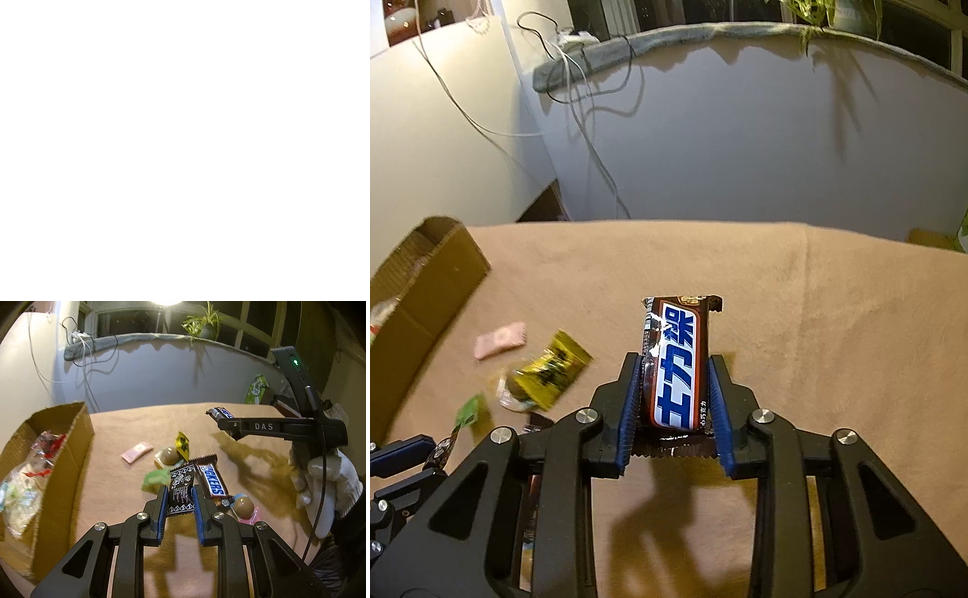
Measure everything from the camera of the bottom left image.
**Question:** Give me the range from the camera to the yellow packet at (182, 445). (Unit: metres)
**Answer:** 0.207 m

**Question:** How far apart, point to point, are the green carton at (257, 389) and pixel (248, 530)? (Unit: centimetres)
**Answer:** 95.5 cm

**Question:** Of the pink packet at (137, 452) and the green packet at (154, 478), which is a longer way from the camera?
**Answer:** the pink packet

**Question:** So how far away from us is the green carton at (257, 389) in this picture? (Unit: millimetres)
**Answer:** 759 mm

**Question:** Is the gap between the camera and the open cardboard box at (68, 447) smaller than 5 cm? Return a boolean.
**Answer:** false

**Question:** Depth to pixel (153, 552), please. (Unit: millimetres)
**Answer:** 112 mm

